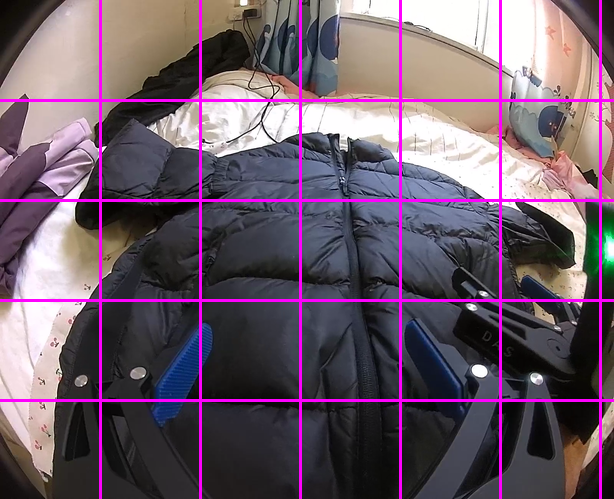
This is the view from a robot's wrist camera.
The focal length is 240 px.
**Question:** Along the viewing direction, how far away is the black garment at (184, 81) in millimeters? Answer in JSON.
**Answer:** {"result_mm": 507}

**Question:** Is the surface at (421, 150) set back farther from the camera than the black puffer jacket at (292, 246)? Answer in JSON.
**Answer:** {"result": true}

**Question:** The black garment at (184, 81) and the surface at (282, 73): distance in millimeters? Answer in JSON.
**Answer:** {"result_mm": 412}

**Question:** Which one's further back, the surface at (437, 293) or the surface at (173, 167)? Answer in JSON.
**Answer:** {"result": "surface at (173, 167)"}

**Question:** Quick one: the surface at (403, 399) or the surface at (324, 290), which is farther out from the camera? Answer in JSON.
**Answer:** {"result": "surface at (324, 290)"}

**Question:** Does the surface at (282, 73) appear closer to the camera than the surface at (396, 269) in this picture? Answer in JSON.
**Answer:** {"result": false}

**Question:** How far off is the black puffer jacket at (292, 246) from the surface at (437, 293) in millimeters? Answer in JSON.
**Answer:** {"result_mm": 150}

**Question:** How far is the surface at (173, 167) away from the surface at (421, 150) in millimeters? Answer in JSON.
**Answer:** {"result_mm": 644}

